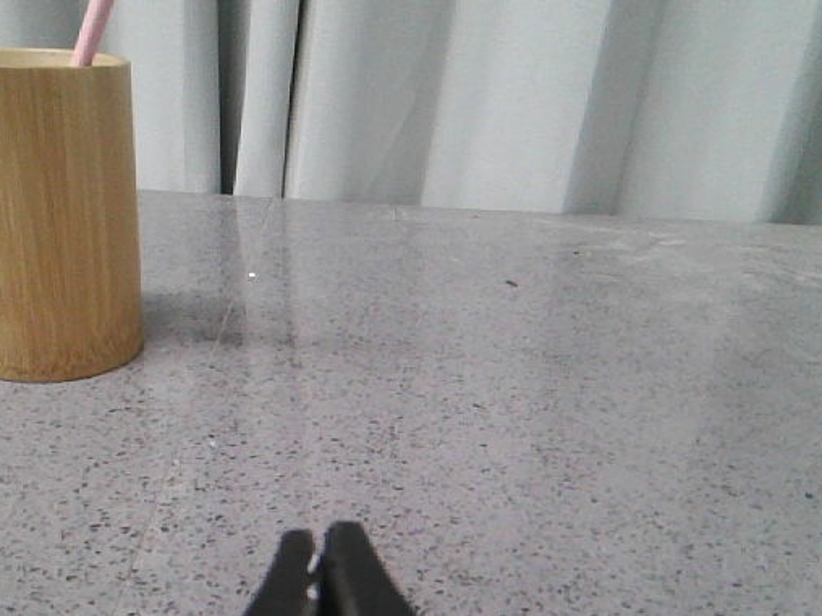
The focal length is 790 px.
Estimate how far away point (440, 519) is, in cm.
26.8
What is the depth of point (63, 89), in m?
0.29
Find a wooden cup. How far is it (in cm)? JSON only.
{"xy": [36, 212], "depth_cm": 31.0}
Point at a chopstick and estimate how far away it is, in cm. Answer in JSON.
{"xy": [94, 29], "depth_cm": 29.6}
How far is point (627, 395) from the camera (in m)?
0.36
